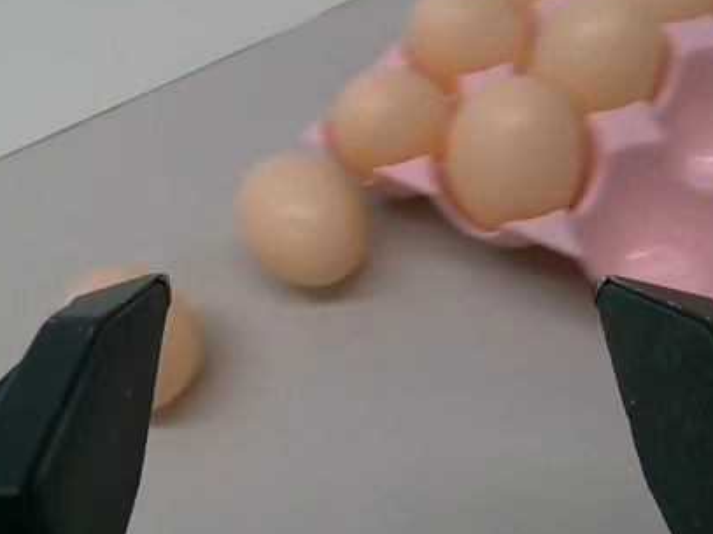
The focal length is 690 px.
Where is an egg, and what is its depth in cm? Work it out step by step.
Location: (300, 209)
Edge pixels: (302, 153), (302, 286)
Span in the image = 286 - 153 = 133 px
True span ~ 4.1 cm
Distance = focal length * true span / span in the image = 690 * 4.1 / 133 = 21.3 cm
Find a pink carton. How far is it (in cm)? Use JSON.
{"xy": [699, 172], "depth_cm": 18.8}
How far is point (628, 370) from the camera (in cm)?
9.4
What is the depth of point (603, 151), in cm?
18.9
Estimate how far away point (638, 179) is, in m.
0.19
